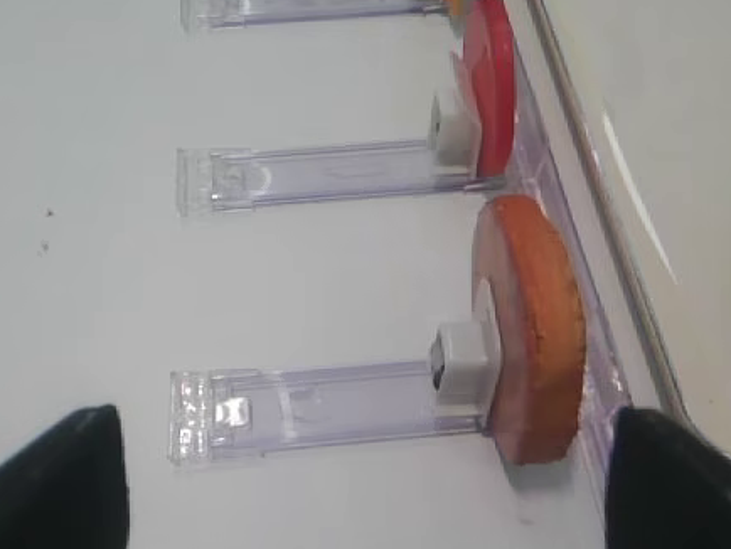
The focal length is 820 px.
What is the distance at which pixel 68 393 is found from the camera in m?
0.343

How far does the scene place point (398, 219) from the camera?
1.296ft

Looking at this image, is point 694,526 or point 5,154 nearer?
point 694,526

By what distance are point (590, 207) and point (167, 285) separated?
0.202m

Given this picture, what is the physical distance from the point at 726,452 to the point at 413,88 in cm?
23.8

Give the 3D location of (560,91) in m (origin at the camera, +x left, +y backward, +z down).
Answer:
(-0.104, -0.439, -0.098)

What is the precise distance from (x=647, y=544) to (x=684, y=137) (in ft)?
1.163

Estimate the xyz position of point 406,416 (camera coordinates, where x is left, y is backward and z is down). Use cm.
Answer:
(-1.7, -33.7, 5.8)

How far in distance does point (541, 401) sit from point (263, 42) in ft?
0.951

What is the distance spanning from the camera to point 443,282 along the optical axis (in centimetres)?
37.6

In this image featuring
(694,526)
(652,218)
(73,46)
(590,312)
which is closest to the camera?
(694,526)

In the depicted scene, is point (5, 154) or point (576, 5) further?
point (576, 5)

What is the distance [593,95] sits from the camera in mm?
445

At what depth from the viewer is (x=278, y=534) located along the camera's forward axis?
31.1 cm

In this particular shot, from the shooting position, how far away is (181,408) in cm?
33.9

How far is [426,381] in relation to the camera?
347 mm

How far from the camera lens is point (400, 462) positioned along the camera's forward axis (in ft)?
1.072

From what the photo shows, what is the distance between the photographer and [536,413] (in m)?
0.265

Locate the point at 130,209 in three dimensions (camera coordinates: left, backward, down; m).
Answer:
(0.113, -0.397, -0.031)

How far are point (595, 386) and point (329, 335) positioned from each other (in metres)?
0.113

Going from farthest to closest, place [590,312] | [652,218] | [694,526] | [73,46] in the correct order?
[73,46], [652,218], [590,312], [694,526]

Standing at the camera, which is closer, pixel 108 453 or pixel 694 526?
pixel 694 526

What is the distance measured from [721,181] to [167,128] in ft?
0.922
